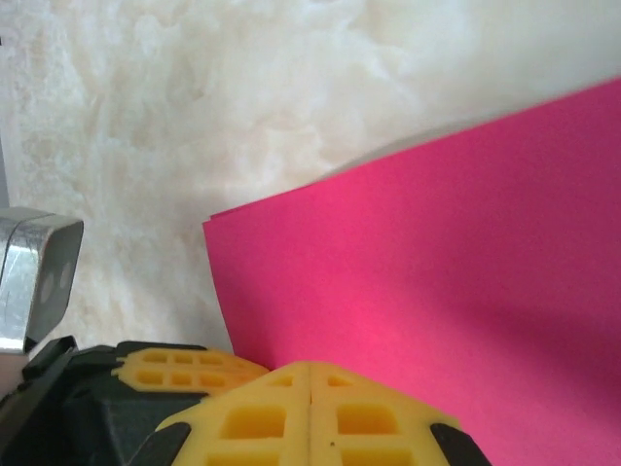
Calculate the distance from point (297, 32) to the sheet near (437, 292). (Unit: centimeters) Number only. -> 10.5
how far between point (13, 323) and point (384, 207)
(Unit: centimeters) Number only. -> 11.7
Report the point-to-point distance between point (180, 183) and point (351, 198). (Unit: centimeters) Number only. -> 11.4
Identify whichever of the sheet near (437, 292) and point (357, 313) lies farther from the camera. -> point (357, 313)
Give me the depth of point (297, 32). (Unit: centimeters) Number only. -> 14.2
